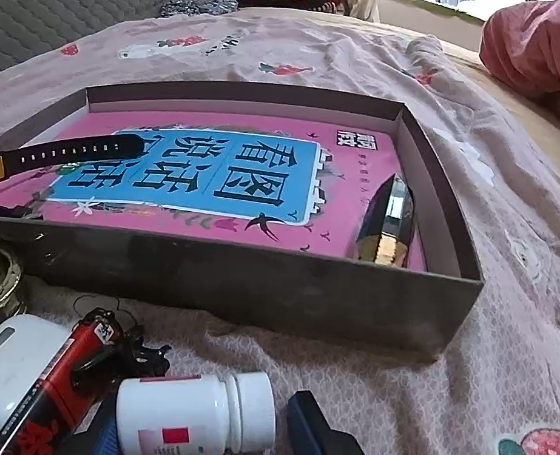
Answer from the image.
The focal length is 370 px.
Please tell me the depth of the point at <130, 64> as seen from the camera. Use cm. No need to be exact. 50 cm.
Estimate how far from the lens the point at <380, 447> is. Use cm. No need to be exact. 11 cm.
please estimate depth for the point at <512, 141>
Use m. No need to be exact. 0.33 m.
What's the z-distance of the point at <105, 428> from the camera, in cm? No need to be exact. 8 cm.
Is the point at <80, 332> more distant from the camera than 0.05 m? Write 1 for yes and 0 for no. 1
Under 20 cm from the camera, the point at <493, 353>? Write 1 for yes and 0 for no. 1
